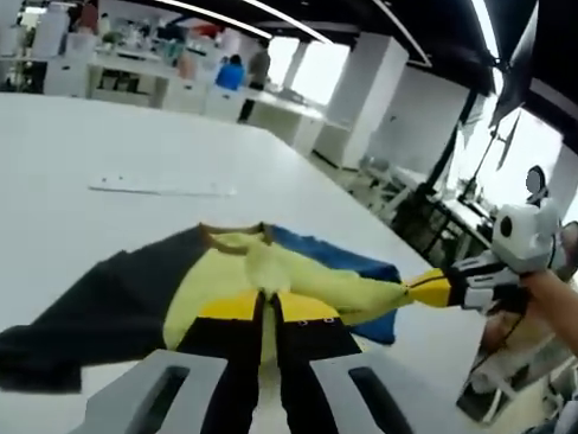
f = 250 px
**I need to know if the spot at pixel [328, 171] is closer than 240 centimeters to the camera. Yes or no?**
no

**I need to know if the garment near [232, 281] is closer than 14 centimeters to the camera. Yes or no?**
no

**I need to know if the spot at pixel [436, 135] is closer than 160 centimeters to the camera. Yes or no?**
no

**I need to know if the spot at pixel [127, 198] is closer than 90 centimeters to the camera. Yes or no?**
yes

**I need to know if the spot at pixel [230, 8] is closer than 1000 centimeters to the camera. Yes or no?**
yes

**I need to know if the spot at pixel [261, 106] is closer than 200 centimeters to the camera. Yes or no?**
no

